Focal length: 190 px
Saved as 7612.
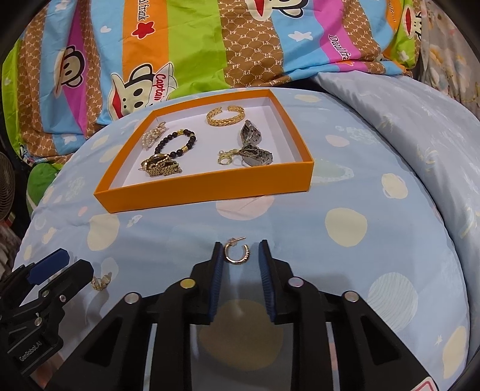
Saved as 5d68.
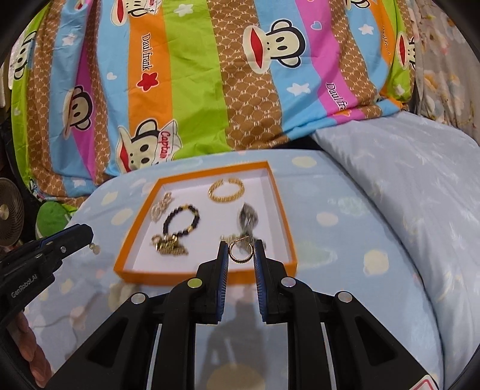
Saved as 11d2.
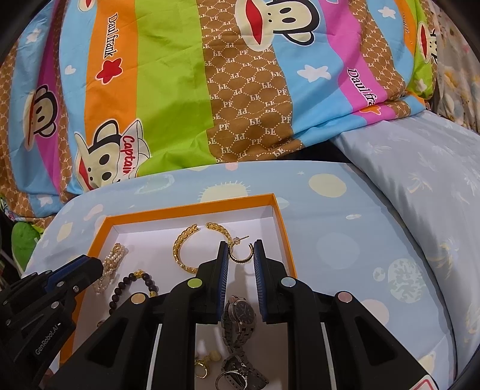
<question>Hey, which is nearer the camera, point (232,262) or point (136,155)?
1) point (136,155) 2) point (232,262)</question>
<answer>2</answer>
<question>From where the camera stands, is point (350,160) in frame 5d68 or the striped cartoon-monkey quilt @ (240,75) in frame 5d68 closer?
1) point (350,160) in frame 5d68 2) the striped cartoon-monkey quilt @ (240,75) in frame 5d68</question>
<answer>1</answer>
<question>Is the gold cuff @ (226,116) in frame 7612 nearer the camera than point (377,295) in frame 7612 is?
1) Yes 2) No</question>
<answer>2</answer>
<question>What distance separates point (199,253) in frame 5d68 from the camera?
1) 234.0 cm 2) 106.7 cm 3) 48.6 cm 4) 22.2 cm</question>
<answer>4</answer>
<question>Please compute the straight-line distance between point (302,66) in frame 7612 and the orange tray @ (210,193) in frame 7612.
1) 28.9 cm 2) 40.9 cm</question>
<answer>2</answer>
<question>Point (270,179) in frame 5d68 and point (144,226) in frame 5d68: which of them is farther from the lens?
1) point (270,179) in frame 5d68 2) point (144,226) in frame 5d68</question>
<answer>1</answer>
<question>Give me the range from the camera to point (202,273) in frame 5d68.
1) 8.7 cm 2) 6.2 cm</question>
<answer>1</answer>
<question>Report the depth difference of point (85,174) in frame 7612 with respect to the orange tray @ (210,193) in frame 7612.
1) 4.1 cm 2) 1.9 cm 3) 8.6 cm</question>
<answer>3</answer>
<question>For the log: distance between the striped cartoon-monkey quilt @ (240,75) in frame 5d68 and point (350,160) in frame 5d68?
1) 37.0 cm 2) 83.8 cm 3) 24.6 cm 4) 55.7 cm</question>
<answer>1</answer>
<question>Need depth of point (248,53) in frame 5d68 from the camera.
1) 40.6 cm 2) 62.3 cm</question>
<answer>1</answer>
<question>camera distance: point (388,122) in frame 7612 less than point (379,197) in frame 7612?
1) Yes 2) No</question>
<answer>2</answer>
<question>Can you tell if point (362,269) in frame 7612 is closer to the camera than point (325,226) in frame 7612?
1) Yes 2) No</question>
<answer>1</answer>
